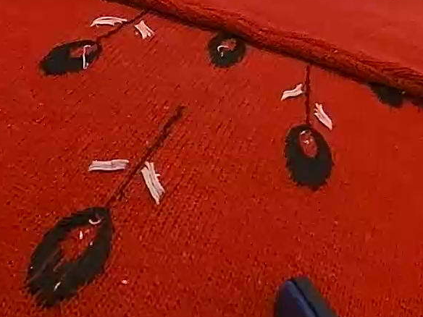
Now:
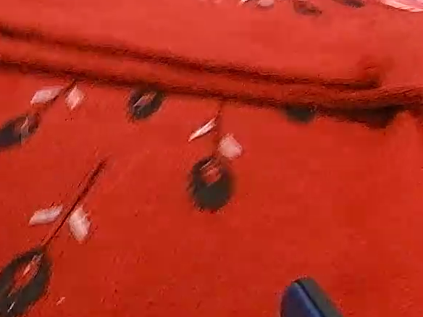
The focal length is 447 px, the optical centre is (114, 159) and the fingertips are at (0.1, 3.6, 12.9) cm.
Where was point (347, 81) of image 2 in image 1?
out of view
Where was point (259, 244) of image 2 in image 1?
[360, 235]
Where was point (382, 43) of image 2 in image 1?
out of view
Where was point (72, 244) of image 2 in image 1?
[143, 207]
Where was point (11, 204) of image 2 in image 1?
[67, 145]
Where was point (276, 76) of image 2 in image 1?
[365, 51]
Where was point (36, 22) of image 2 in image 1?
out of view
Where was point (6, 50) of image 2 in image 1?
out of view
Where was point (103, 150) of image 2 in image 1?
[180, 96]
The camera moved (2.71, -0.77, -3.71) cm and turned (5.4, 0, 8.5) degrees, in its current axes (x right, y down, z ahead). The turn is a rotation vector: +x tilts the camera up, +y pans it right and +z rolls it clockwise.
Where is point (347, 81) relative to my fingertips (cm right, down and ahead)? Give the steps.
In image 1: out of view, so can't triangulate
Depth ~ 21.9 cm
Right of the camera ~ 12.8 cm
Down from the camera ~ -4.3 cm
From the fingertips = (right, down, depth) - fingertips = (12.8, -4.3, 21.9) - (0.1, 3.6, 12.9) = (12.7, -7.9, 9.0) cm
Between the fingers? no
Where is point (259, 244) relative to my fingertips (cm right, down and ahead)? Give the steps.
In image 1: (360, 235)
Lens distortion: too large to triangulate
Depth ~ 16.0 cm
Right of the camera ~ 5.5 cm
Down from the camera ~ 3.2 cm
From the fingertips = (right, down, depth) - fingertips = (5.5, 3.2, 16.0) - (0.1, 3.6, 12.9) = (5.4, -0.4, 3.1) cm
Between the fingers? no
